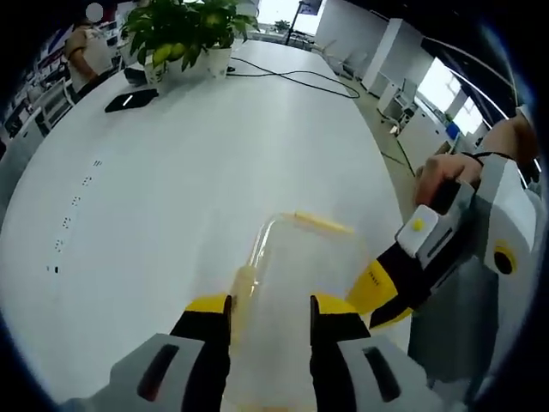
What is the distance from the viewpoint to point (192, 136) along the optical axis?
0.907 feet

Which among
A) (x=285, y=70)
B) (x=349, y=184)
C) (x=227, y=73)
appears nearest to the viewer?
(x=349, y=184)

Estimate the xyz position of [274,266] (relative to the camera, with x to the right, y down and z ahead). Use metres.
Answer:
(0.004, 0.061, 0.201)

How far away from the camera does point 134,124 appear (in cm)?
27.1

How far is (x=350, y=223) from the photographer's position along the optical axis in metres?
0.252

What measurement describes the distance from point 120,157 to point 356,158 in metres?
0.458

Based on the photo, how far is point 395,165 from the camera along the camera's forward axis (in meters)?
1.885

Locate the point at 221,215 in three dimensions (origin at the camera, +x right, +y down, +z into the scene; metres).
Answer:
(-0.060, 0.002, 0.218)

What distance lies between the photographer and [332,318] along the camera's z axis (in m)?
0.073

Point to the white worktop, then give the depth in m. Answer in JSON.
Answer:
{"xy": [171, 189], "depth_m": 0.220}

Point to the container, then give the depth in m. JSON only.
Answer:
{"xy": [296, 292], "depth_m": 0.191}

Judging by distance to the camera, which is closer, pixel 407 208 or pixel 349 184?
pixel 349 184

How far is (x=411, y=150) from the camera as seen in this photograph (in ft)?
6.319

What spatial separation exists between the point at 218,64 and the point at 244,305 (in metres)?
0.554

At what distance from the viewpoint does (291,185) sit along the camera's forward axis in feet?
0.860

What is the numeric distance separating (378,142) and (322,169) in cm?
240.2

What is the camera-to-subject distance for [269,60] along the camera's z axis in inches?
24.22

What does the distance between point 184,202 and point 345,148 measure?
0.321 m

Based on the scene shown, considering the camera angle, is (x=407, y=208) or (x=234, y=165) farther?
(x=407, y=208)
